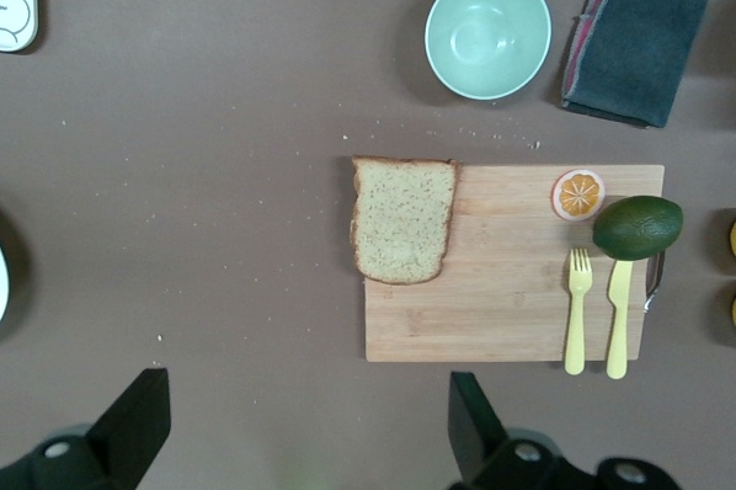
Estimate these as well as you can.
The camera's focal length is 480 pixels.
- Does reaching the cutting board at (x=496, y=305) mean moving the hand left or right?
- right
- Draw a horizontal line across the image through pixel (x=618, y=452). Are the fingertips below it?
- no
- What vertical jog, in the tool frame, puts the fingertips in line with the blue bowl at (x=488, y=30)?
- 0.206 meters up
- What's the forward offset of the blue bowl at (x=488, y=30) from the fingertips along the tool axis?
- 0.350 meters
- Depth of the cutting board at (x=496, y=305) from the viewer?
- 0.560 meters
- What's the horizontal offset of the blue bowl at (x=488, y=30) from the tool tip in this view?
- 0.161 meters right
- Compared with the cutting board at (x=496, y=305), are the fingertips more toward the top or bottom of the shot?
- bottom
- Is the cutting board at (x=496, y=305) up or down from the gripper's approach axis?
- down
